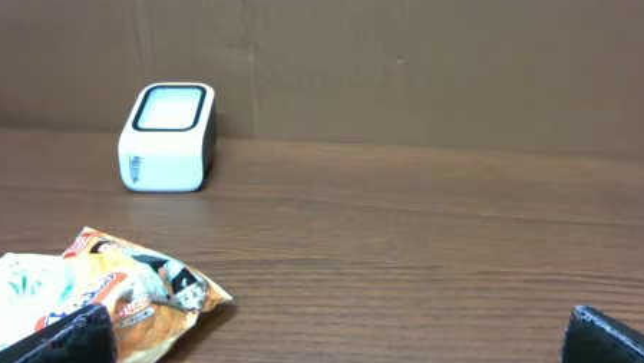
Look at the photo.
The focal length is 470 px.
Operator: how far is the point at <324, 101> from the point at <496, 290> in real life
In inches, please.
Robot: 13.3 inches.
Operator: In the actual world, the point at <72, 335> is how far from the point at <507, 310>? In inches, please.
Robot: 13.3 inches.
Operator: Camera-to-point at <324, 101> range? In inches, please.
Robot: 24.2 inches.
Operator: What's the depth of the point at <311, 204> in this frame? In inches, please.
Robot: 19.5 inches.
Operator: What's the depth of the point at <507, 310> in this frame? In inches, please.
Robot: 14.0 inches.
